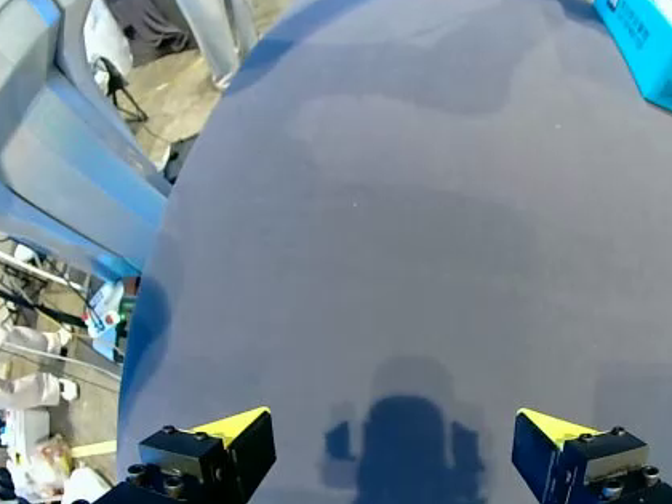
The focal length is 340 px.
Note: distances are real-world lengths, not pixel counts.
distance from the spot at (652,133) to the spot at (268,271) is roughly 20.8 inches
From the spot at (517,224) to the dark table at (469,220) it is 1.9 inches.
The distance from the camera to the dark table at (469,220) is 11.8 inches.
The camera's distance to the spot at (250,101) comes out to 17.3 inches.
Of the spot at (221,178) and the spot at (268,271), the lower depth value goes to the spot at (268,271).
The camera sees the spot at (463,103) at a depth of 14.1 inches.
